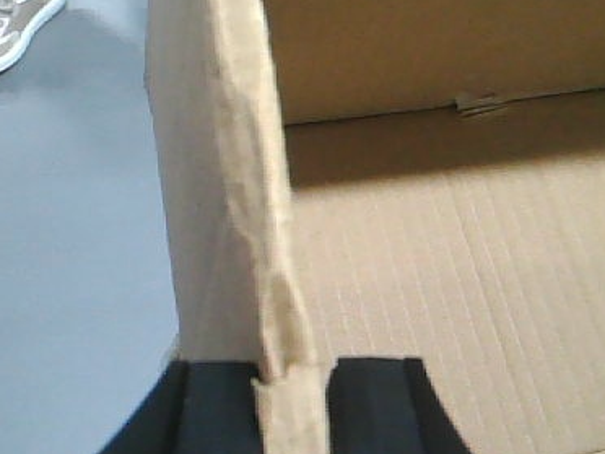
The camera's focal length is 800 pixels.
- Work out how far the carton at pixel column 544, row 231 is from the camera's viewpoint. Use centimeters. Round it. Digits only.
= 35
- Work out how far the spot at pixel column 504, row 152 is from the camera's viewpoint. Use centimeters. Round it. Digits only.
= 35
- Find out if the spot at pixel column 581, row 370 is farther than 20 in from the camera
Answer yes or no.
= No
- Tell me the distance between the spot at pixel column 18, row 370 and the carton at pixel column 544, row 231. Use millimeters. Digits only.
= 1075
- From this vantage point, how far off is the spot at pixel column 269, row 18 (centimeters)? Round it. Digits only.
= 29
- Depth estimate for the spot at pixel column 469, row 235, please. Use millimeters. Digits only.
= 344
